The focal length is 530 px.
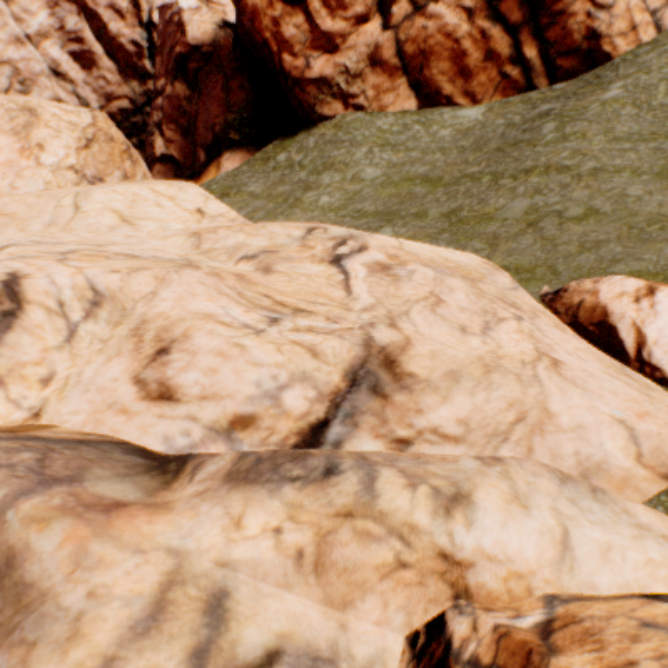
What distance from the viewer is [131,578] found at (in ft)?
16.3

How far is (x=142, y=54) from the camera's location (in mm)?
48906

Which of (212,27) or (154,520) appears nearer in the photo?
(154,520)

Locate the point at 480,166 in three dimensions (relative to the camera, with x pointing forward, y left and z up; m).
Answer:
(21.46, -6.13, 6.94)

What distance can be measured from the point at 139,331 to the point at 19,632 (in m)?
5.17

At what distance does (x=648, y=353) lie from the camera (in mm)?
9033

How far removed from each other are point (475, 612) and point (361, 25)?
32407mm

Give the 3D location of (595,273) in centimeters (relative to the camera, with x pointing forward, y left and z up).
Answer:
(1229, -636, 148)

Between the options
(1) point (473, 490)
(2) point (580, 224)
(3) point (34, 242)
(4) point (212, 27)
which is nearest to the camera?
(1) point (473, 490)

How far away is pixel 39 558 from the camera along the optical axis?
200 inches

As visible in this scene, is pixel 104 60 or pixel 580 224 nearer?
pixel 580 224

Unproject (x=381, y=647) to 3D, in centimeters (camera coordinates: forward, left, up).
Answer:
(500, -47, -293)

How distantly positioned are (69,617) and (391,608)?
2757 millimetres

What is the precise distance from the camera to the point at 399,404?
27.0ft

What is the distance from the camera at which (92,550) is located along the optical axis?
5.14m

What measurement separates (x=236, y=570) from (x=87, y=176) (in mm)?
23758

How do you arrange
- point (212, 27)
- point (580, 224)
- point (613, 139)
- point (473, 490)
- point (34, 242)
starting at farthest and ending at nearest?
point (212, 27), point (613, 139), point (580, 224), point (34, 242), point (473, 490)

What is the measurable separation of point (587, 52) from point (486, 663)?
31255mm

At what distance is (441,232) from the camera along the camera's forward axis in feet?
57.7

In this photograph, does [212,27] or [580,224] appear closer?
[580,224]

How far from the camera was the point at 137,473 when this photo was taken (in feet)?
21.5

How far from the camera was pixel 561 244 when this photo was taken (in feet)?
45.7

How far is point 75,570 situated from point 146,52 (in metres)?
53.2
